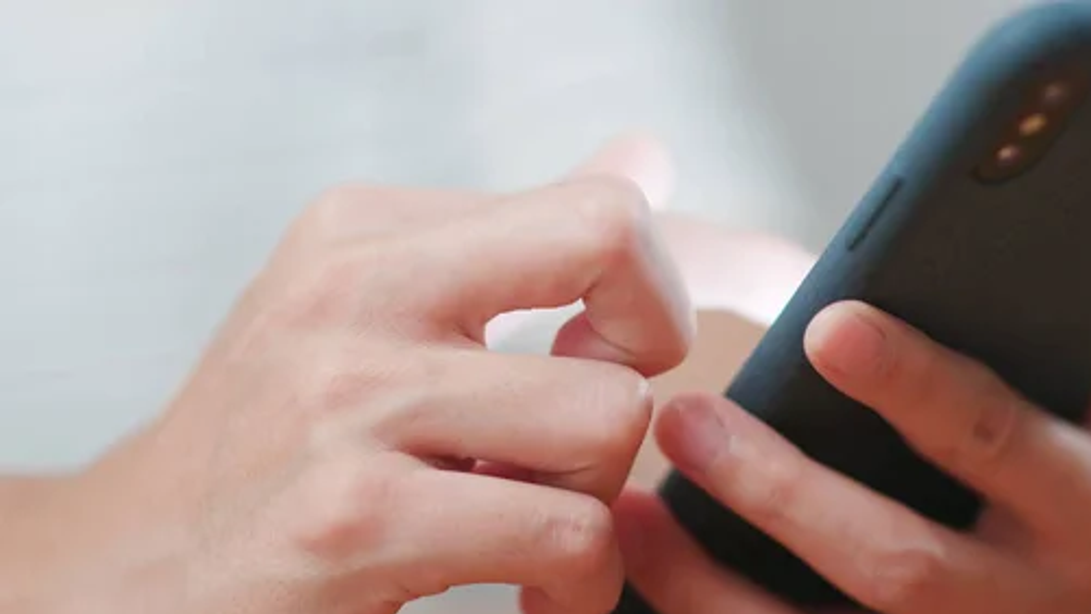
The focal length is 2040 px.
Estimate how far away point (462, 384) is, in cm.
36.0
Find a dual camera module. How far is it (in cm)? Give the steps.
Position in the image: (1031, 131)
Edge pixels: (987, 181), (1074, 81)
Size in the image = √((1074 - 987)² + (181 - 81)²) = 133 px
Physical size ≈ 2.2 cm
Distance = focal length × physical size / size in the image = 2040 × 2.2 / 133 = 33.7 cm
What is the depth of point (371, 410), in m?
0.36
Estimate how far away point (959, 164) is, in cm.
33.8
